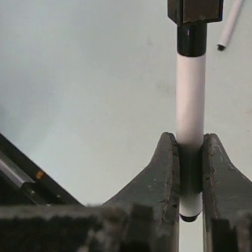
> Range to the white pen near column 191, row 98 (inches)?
4.7 in
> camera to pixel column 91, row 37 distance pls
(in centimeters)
50.9 cm
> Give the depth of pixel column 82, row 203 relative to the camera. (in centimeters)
46.5 cm
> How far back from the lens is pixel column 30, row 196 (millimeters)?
500 mm
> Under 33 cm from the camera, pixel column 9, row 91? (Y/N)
N
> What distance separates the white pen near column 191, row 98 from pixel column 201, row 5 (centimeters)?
3.1 cm
